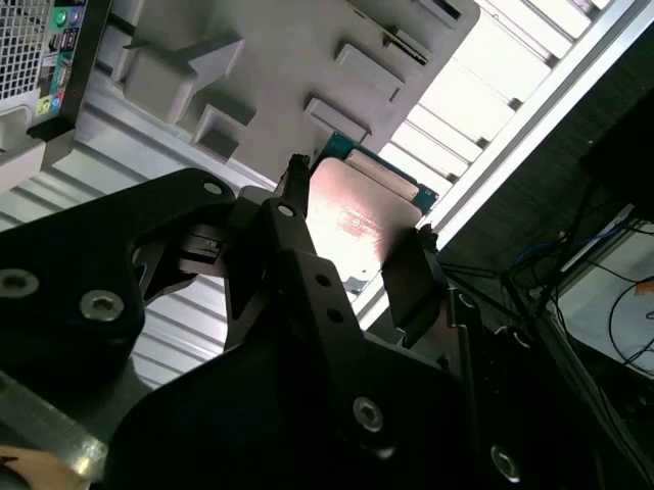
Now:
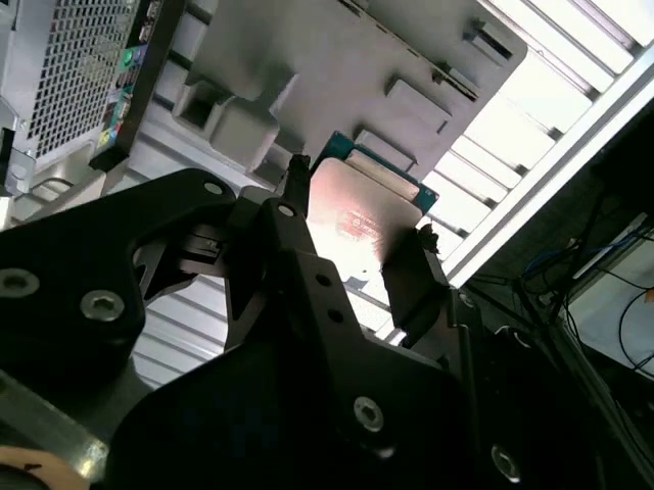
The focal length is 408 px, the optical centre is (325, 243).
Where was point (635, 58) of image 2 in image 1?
[592, 22]
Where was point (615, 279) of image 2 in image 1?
[605, 272]
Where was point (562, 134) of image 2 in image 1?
[521, 103]
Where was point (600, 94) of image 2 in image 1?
[558, 60]
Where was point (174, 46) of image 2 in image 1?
[114, 9]
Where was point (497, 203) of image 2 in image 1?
[458, 178]
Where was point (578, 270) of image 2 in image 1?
[566, 262]
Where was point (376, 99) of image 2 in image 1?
[326, 66]
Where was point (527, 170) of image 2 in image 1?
[488, 143]
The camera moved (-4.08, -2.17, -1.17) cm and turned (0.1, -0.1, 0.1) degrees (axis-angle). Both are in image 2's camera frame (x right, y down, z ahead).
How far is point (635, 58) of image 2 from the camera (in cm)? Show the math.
Same point in image 1: (592, 22)
Lens distortion: small
Without the rotation = (592, 22) rotated by (-0.1, 0.1, -0.1) degrees = (592, 22)
Parallax in x = 592 − 635 = -43 px
Pixels from centre = 592 − 325 = 267 px
Depth = (focal length × move right − pixels from centre × move ahead) / parallax = (408 × (-4.08) − 267 × (-1.17)) / (-43) = (-1664.64 − (-312.39)) / (-43) = -1352.25 / (-43) = 31.4 cm
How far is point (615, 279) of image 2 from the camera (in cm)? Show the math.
Same point in image 1: (605, 272)
Lens distortion: small
Without the rotation = (605, 272) rotated by (-0.1, 0.1, -0.1) degrees = (606, 272)
Parallax in x = 606 − 615 = -9 px, too small to triangulate
Depth by eye ≈ 126.3 cm
